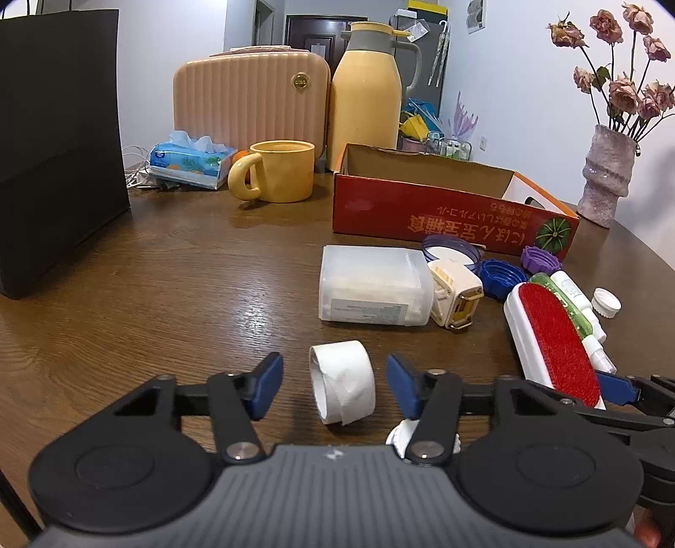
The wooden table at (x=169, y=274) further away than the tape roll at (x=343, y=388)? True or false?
True.
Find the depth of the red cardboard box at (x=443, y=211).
333 millimeters.
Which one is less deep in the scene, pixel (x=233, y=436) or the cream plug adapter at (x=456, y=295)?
Pixel (x=233, y=436).
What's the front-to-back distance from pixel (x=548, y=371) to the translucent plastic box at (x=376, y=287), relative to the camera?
62 millimeters.
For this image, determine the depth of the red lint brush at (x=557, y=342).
175 millimeters.
